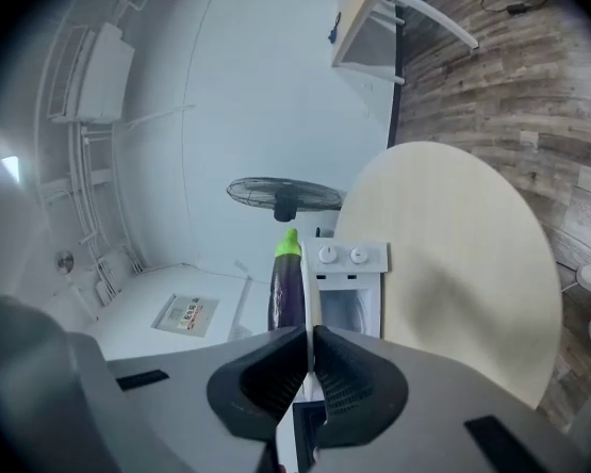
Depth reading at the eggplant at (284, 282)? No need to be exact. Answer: 6 inches
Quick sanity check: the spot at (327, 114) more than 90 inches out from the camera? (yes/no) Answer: no
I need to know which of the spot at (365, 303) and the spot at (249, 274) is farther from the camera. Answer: the spot at (249, 274)
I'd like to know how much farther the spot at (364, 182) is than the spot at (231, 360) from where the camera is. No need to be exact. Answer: 20 inches
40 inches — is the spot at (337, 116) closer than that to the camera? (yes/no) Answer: no
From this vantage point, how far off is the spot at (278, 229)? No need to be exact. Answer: 68 inches
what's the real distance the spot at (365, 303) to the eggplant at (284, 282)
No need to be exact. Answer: 14 inches
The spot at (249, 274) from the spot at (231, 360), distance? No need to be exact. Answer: 74 inches
